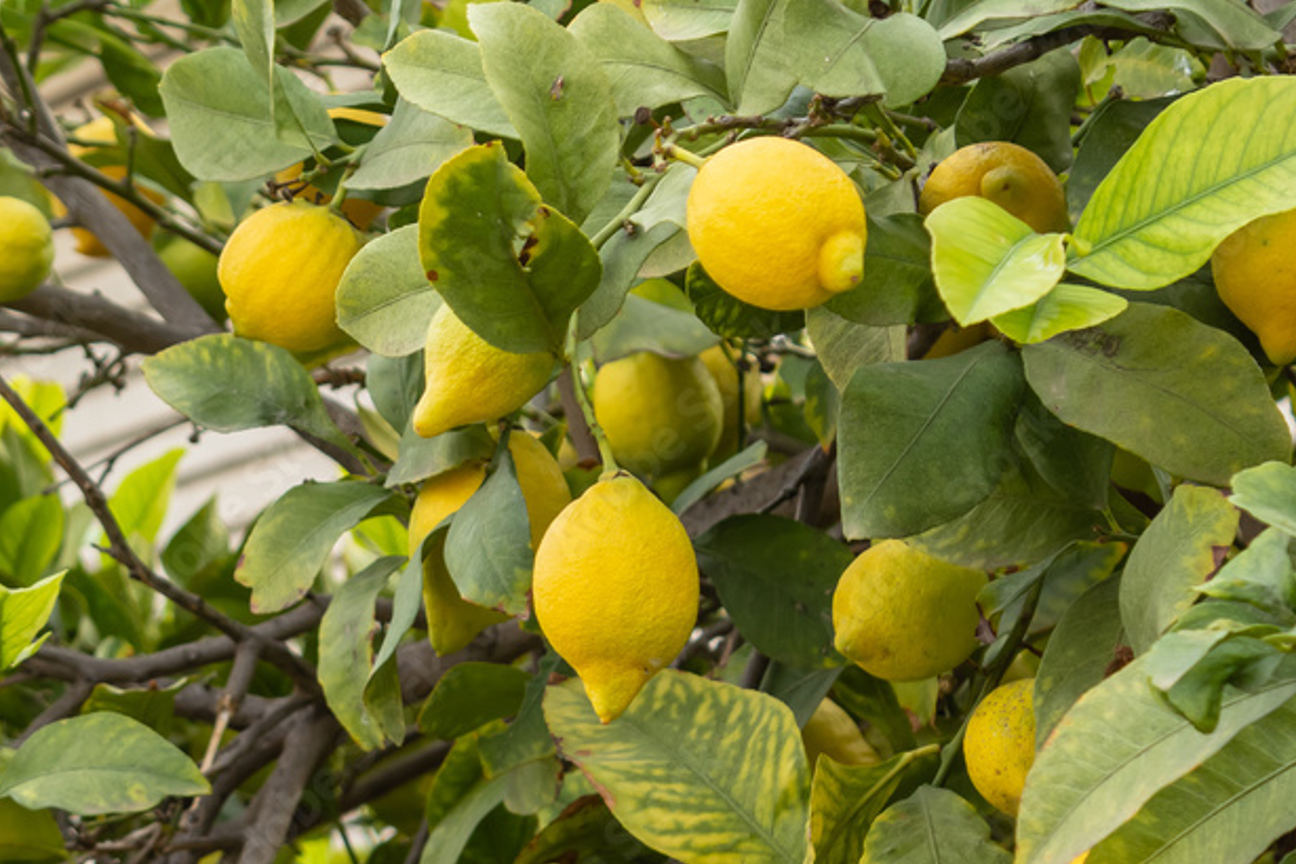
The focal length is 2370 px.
From the lemon near (616,591) to the green leaf near (1214,173) it is 27 cm.
A straight line from point (799,610) to point (730,201) would be 34 cm long.
The image puts the lemon near (616,591) at a depth of 90 cm.
